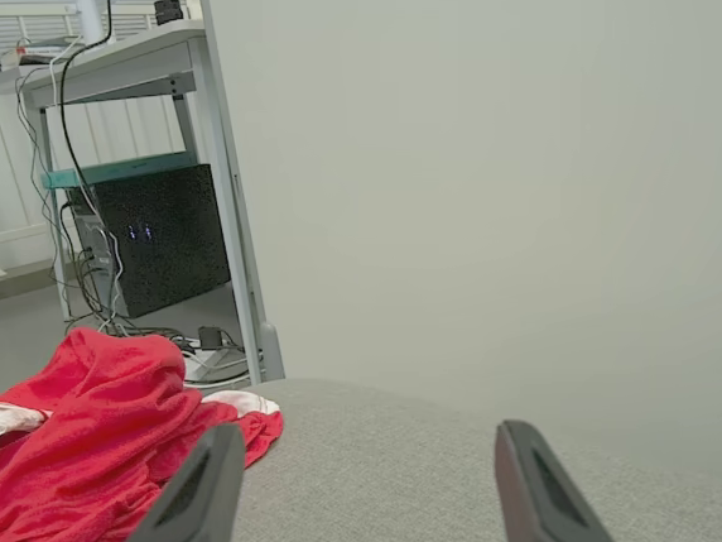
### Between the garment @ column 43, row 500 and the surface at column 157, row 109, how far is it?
303.4 centimetres

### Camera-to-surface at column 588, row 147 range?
67.7 centimetres

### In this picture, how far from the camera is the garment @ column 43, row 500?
30.7 centimetres

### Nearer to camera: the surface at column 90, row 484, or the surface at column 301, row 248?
the surface at column 90, row 484

